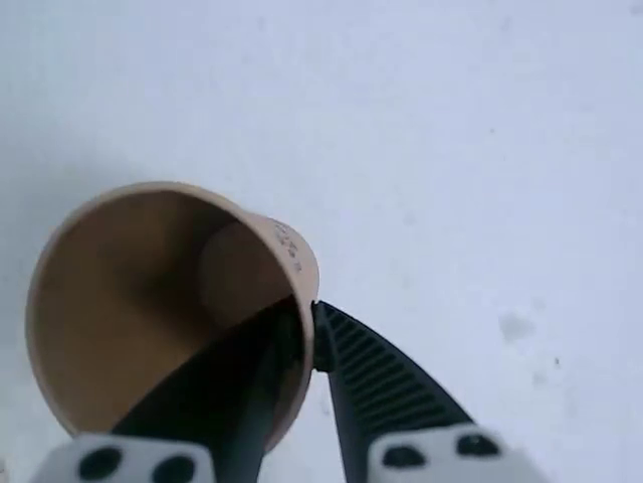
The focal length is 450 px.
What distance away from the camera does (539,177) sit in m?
0.225

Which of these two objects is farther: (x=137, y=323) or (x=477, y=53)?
(x=477, y=53)

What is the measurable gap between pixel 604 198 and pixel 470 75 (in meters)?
0.091

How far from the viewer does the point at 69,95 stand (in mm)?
198

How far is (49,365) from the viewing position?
0.126 meters

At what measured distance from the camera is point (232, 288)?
0.194 metres

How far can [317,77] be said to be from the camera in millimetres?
214

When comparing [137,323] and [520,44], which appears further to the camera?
[520,44]

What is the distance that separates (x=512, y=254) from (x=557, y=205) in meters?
0.034

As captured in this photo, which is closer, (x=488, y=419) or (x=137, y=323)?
(x=137, y=323)

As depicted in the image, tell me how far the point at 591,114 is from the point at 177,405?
0.775ft

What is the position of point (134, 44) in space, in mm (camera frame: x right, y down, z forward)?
(-88, -88, 203)

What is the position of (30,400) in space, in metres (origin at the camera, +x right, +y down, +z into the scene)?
(-0.127, 0.067, 0.192)

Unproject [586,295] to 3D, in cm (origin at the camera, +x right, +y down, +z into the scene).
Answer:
(12.6, 2.6, 22.4)

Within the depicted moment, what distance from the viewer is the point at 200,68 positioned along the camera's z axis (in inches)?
8.13

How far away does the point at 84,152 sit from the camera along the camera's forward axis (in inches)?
7.81

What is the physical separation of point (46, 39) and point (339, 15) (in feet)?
0.431

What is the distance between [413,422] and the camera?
86 millimetres

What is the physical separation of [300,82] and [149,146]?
75 mm

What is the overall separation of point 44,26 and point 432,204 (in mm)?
192

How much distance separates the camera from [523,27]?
229mm
